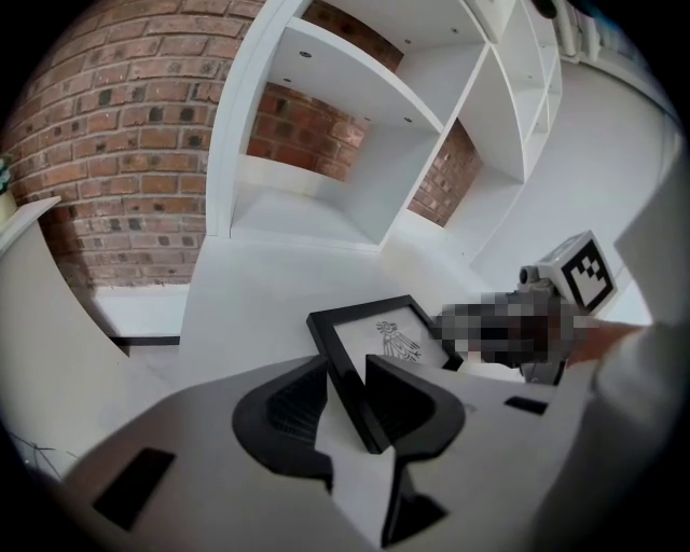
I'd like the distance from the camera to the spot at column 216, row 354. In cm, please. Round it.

9 centimetres.

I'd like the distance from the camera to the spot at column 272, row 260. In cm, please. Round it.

19 centimetres.

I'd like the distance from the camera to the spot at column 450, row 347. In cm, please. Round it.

17 centimetres.

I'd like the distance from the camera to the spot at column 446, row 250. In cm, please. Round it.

75 centimetres.

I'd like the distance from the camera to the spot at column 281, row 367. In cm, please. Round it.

8 centimetres.

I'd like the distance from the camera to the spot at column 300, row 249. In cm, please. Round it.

23 centimetres.

